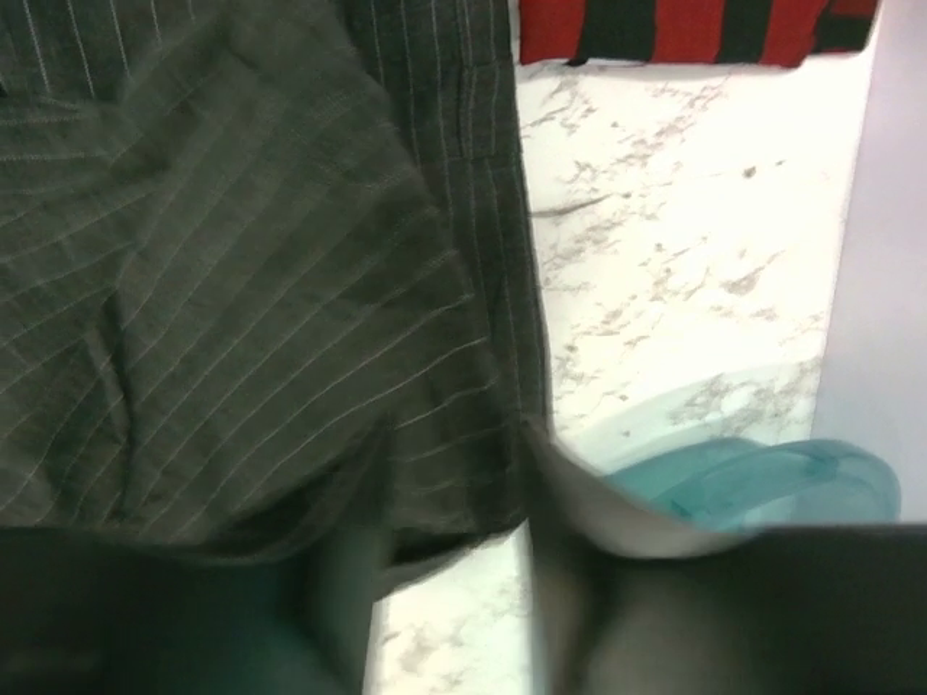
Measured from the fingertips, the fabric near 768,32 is 10.3 inches away.
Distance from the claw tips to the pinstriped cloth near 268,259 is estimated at 3.8 inches.
